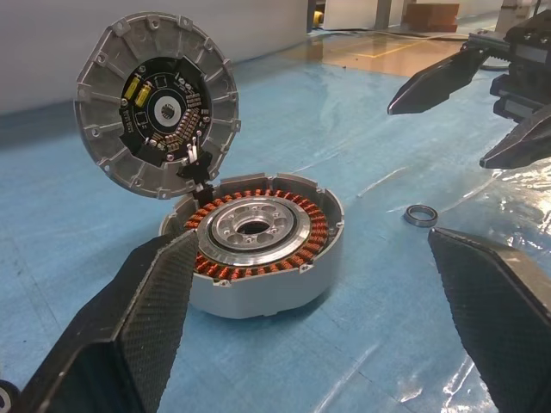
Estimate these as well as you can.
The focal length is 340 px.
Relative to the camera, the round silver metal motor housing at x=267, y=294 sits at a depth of 14.9 cm.
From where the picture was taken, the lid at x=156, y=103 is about 18.0 cm away.
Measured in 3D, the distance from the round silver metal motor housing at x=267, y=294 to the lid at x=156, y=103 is 11.6 cm.
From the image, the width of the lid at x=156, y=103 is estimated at 8.5 cm.
